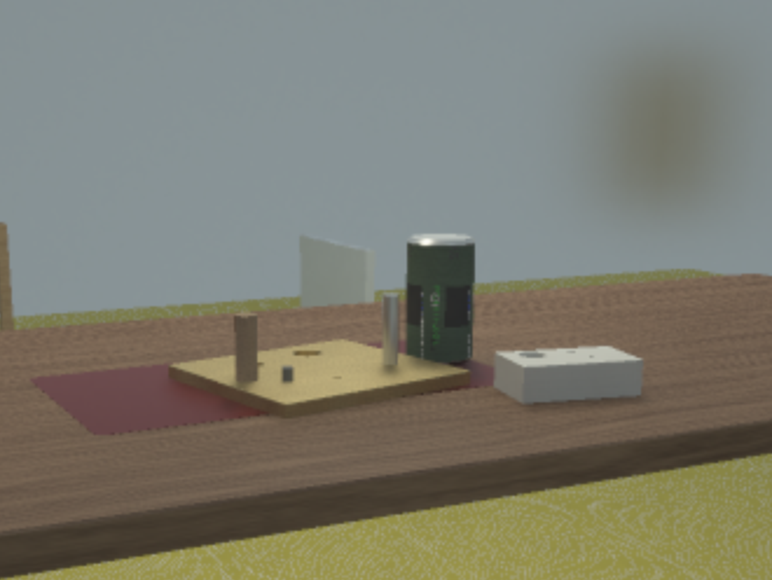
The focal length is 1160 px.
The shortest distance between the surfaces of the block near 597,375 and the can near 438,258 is 8.9 centimeters.
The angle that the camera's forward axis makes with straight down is 82 deg.
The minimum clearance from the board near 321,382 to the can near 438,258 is 1.4 centimeters.
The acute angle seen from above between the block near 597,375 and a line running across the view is 17 deg.
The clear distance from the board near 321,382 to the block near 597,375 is 2.3 centimeters.
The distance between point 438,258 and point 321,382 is 18.6 centimeters.
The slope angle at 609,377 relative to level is 90 deg.
